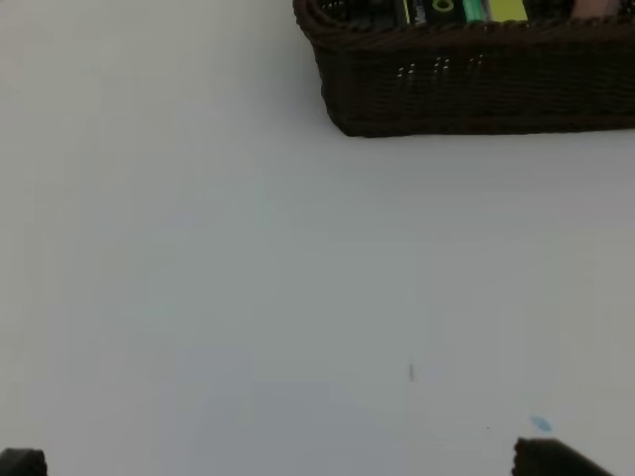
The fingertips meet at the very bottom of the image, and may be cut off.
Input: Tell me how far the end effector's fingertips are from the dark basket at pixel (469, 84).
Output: Estimated at 410 mm.
